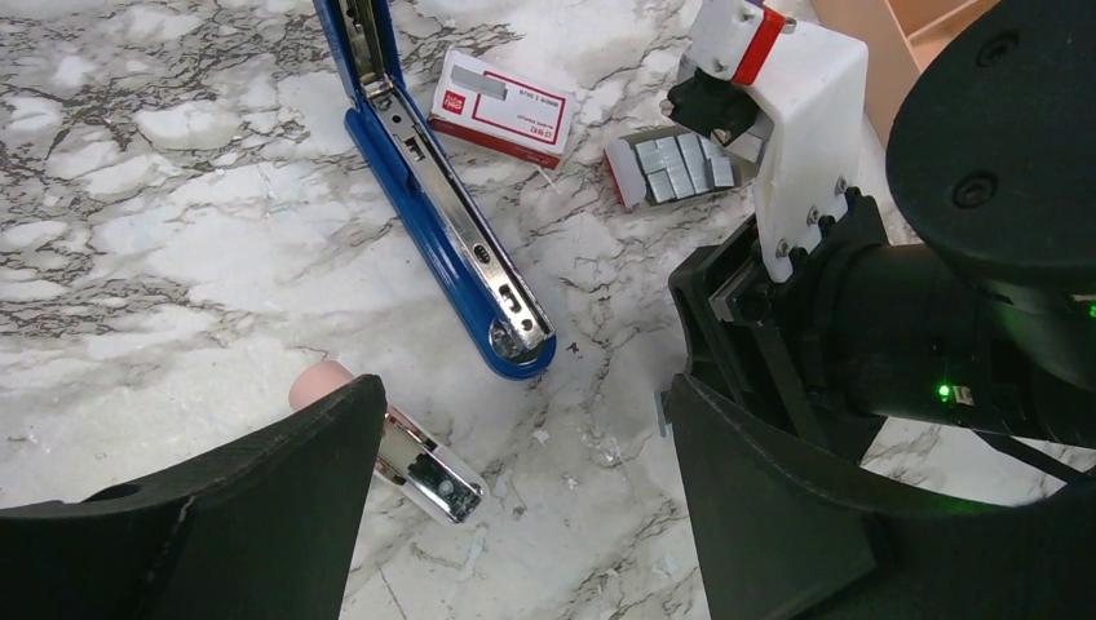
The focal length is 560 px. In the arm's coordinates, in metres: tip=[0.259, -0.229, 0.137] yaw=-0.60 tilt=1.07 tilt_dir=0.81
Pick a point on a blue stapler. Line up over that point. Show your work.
Blue stapler: pixel (508, 326)
Spot straight below the gripper: (463, 399)
Offset right in the image ≈ 0.015 m
Offset up in the image ≈ 0.031 m
Image right, in the arm's axes = (cos(yaw), sin(yaw)) = (cos(-0.60), sin(-0.60)) = (0.825, -0.565)
Image up, in the arm's axes = (-sin(yaw), cos(yaw)) = (0.565, 0.825)
Move = offset right × image right + offset up × image up = 0.015 × (0.825, -0.565) + 0.031 × (0.565, 0.825) = (0.030, 0.017) m
Target = tip + move = (0.259, -0.229) + (0.030, 0.017) = (0.289, -0.212) m
Length of the move = √(0.030² + 0.017²) = 0.034 m
Already lined up (within 0.02 m)? 0.034 ≥ 0.02, so no
